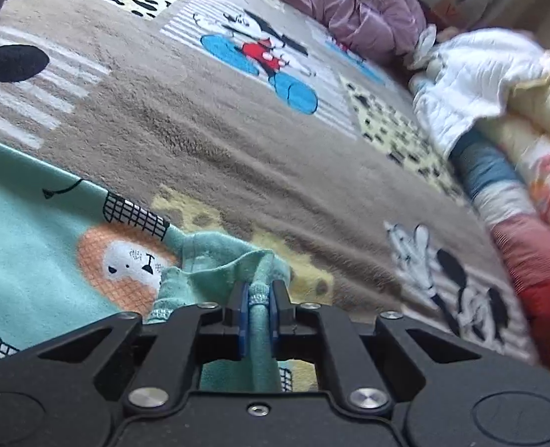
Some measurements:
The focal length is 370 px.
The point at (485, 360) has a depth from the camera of 6.6 centimeters.
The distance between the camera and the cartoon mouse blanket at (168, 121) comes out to 27.8 centimeters.
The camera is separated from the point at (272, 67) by 51.3 centimeters.
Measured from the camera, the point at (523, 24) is 128.6 centimeters away.
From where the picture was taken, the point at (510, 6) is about 122.7 centimeters away.
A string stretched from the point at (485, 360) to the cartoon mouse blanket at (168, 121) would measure 27.1 centimeters.
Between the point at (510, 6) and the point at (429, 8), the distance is 42.7 centimeters.
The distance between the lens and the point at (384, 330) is 8.9 centimeters.
